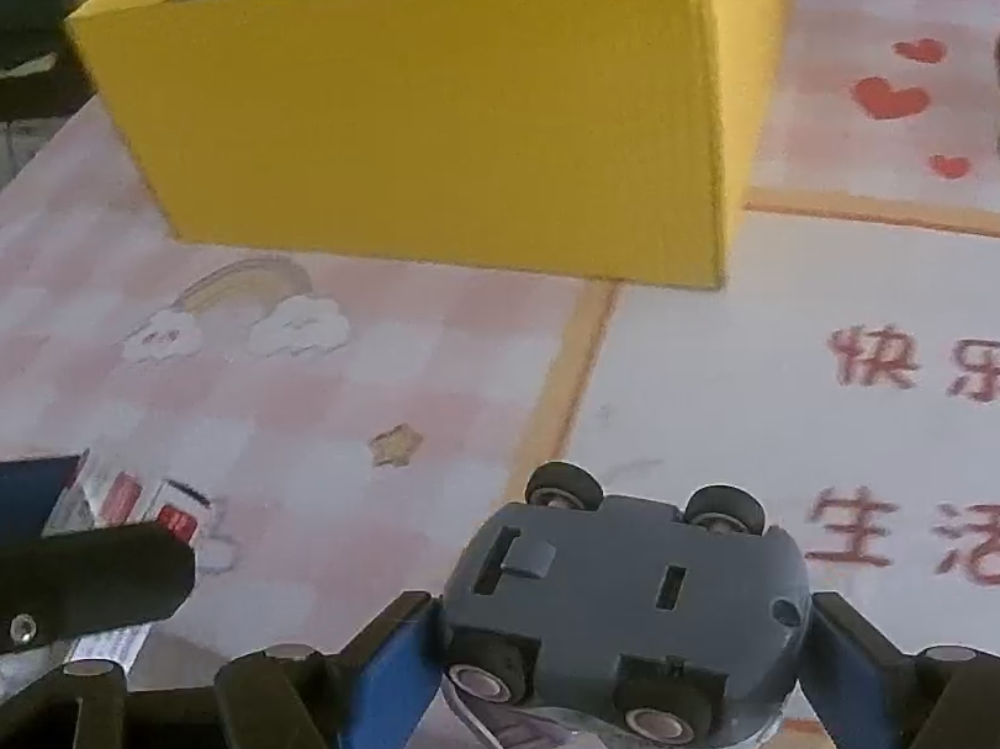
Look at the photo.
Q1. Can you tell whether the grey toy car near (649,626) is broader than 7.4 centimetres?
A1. nope

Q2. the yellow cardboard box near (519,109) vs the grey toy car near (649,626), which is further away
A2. the yellow cardboard box

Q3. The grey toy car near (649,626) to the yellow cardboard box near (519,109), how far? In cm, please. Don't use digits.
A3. nineteen centimetres

